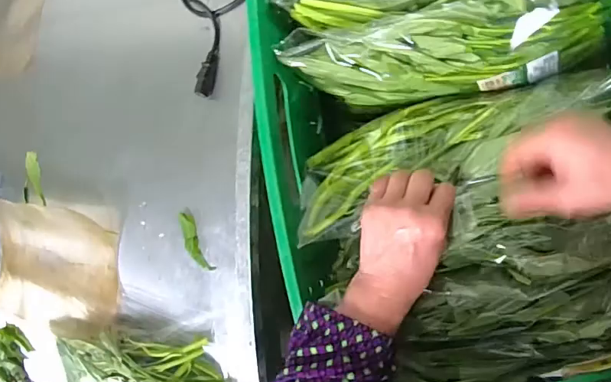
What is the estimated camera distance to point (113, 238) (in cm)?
68.9

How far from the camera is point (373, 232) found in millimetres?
393

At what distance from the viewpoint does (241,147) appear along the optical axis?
56.1 centimetres

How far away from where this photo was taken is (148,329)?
2.139 feet

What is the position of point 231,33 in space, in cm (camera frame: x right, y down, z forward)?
(-10.8, -20.4, 61.2)

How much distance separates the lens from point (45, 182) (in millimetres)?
770

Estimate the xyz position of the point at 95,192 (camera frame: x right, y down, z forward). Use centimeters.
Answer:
(-34.5, 2.0, 71.1)

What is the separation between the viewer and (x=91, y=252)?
2.320 ft

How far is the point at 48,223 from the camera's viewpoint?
74.0cm

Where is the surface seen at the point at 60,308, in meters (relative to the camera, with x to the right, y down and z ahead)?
(-0.425, 0.211, 0.698)

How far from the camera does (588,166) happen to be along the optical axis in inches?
11.37

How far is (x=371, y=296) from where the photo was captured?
15.13 inches
